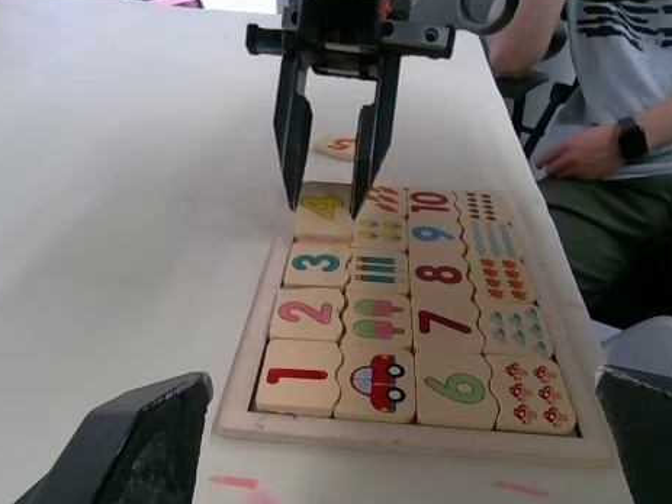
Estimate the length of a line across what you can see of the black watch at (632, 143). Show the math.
Real span ≈ 6.7 cm
Opposite edges: (626, 119), (636, 159)
Apparent span = sqrt((636 - 626)^2 + (159 - 119)^2) = 41 px
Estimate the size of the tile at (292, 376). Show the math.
Real span ≈ 2.7 cm
Opposite edges: (260, 374), (335, 380)
Apparent span = sqrt((335 - 260)^2 + (380 - 374)^2) = 75 px
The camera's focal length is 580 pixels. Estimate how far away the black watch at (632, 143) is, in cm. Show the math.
Depth = focal length * real span / apparent span = 580 * 6.7 / 41 = 94.8 cm
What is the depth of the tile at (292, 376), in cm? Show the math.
Depth = focal length * real span / apparent span = 580 * 2.7 / 75 = 20.9 cm
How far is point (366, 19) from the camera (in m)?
0.267
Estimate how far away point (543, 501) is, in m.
0.177
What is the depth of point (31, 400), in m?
0.194
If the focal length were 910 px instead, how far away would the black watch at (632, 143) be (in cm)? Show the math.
Depth = focal length * real span / apparent span = 910 * 6.7 / 41 = 148.7 cm
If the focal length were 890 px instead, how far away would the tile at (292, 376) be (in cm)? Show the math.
Depth = focal length * real span / apparent span = 890 * 2.7 / 75 = 32.0 cm
